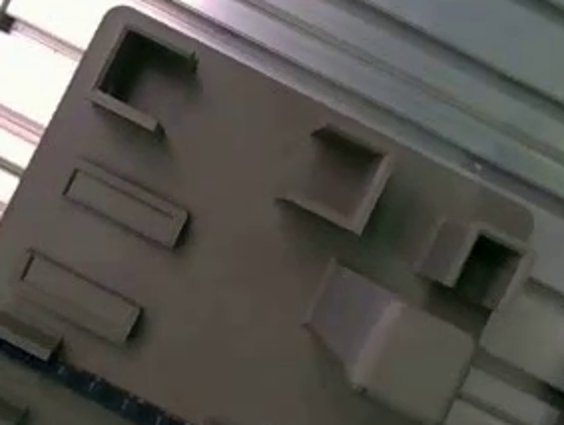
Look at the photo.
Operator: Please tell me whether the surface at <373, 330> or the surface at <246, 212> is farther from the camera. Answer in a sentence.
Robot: That would be the surface at <246, 212>.
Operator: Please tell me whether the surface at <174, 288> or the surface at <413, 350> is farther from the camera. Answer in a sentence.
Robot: That would be the surface at <174, 288>.
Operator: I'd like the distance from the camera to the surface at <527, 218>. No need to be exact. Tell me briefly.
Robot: 375 millimetres or so.
